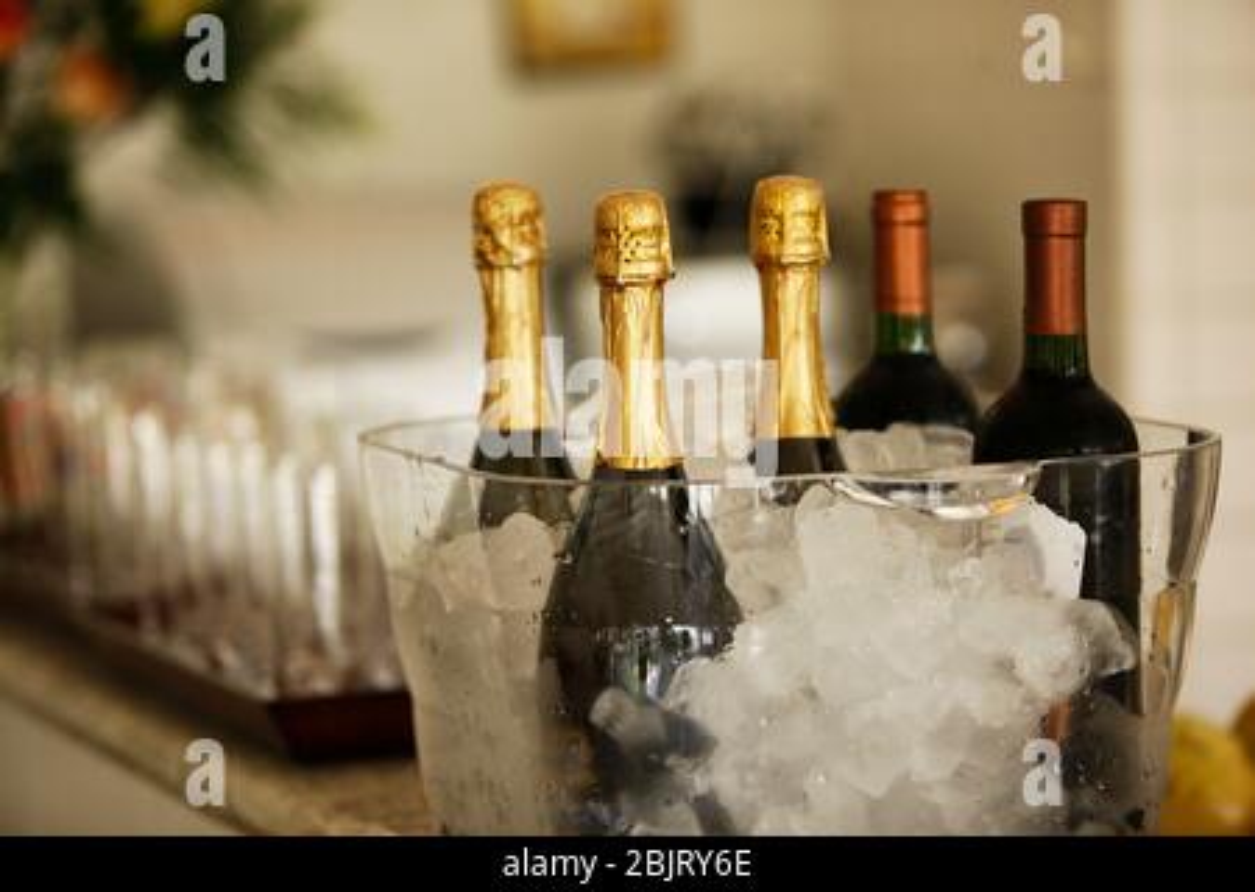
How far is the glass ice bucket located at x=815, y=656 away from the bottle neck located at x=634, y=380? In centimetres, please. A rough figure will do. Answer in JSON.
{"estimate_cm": 15}
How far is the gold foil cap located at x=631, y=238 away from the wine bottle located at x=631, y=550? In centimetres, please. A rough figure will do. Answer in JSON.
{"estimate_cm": 14}
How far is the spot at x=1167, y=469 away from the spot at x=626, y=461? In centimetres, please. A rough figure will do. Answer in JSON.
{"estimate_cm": 25}
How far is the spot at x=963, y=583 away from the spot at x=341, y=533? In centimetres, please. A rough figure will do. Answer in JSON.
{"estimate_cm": 77}
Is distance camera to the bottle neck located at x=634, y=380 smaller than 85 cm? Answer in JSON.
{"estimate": false}
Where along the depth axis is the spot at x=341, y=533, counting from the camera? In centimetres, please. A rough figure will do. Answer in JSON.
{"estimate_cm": 214}
